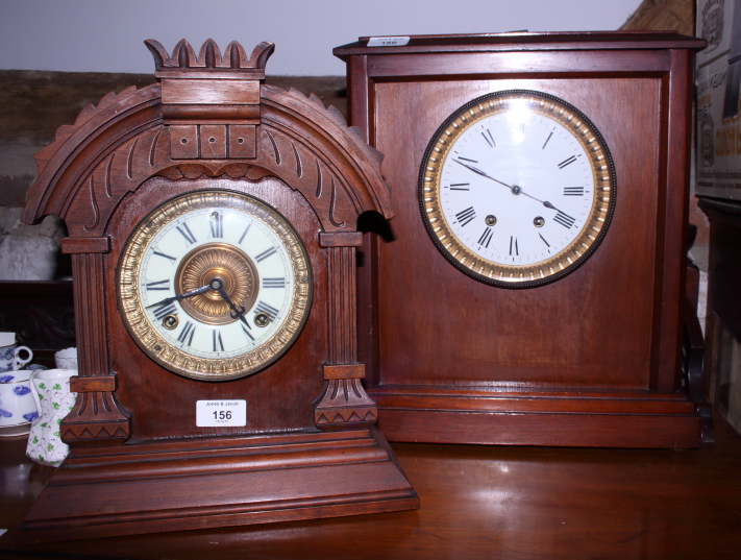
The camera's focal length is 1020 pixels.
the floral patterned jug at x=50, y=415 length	0.085 m.
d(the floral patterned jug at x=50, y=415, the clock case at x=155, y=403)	0.134 m.
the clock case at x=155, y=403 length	0.389 m.
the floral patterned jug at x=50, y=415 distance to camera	0.912 m.
